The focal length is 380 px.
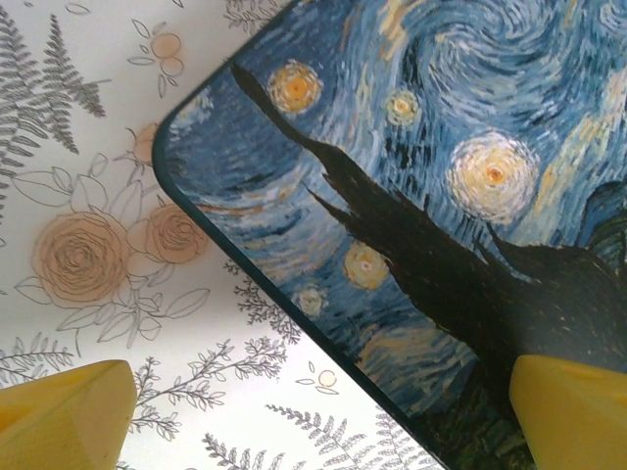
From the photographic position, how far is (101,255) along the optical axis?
16.1cm

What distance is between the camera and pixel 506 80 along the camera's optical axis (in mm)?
96

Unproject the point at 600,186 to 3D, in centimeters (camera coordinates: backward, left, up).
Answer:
(-9.5, -7.2, 1.2)

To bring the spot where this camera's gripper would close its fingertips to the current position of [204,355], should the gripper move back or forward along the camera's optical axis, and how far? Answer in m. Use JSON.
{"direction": "forward", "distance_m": 0.068}

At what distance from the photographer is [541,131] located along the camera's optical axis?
0.314ft

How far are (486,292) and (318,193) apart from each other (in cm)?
4.8

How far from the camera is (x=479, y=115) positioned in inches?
3.77

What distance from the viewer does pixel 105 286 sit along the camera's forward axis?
6.32 inches

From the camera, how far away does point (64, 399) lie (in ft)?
0.234

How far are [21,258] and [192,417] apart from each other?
99 millimetres

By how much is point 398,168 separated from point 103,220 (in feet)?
0.428

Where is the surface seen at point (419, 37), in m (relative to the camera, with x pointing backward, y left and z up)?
(-0.099, -0.027, 0.052)

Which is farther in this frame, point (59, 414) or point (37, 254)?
point (37, 254)

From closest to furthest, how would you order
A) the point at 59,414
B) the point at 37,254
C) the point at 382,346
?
the point at 59,414
the point at 382,346
the point at 37,254

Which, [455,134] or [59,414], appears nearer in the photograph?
[59,414]

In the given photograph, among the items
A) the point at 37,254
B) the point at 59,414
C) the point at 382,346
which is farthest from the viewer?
the point at 37,254

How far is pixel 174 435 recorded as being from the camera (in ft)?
0.523

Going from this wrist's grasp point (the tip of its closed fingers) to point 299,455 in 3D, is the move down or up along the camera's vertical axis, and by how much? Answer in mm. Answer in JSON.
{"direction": "down", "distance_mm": 60}

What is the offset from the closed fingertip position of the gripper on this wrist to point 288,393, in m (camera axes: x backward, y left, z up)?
(-0.070, 0.014, -0.033)

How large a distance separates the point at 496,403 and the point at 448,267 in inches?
1.37

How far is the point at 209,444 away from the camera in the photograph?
0.160 m

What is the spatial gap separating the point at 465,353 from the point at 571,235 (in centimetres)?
4.0

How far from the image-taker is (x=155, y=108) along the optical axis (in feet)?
0.544

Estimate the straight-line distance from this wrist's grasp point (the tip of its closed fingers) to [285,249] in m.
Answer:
0.032

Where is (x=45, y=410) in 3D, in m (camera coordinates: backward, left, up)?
(-0.067, 0.048, -0.031)

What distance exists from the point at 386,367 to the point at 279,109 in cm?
6.8

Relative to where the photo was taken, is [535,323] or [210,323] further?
[210,323]
